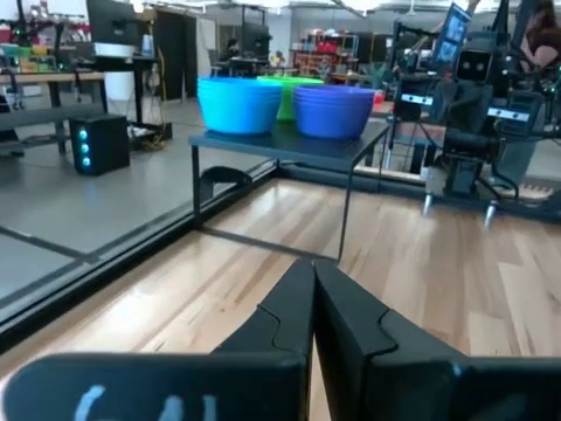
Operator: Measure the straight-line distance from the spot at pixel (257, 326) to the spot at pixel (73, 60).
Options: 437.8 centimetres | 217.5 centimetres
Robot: 437.8 centimetres
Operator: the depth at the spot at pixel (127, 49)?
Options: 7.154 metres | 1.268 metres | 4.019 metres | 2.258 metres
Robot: 4.019 metres
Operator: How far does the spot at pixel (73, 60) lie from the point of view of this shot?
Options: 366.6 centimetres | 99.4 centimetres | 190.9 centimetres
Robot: 366.6 centimetres
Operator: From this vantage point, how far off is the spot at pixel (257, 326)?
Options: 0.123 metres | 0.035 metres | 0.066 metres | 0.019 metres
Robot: 0.066 metres
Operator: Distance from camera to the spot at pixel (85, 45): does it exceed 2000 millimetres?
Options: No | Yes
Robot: Yes
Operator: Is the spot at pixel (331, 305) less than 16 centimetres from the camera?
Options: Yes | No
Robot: Yes
